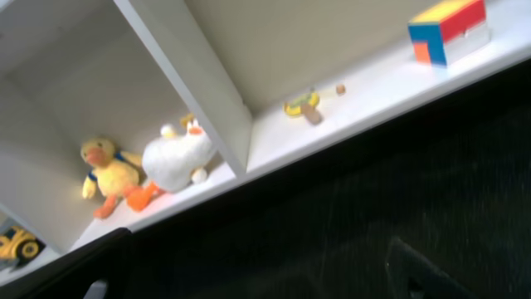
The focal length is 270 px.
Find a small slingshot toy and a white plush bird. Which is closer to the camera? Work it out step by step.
Small slingshot toy: pixel (303, 105), depth: about 38.2 cm
White plush bird: pixel (177, 158), depth: about 34.7 cm
Comparison: 34.7 < 38.2
Closer: white plush bird
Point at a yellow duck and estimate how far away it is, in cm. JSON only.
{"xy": [105, 174], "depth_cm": 44.8}
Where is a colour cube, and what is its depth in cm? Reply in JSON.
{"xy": [446, 30], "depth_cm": 27.3}
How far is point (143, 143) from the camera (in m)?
0.48
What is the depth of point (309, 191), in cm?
38.0
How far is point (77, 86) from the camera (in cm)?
43.7
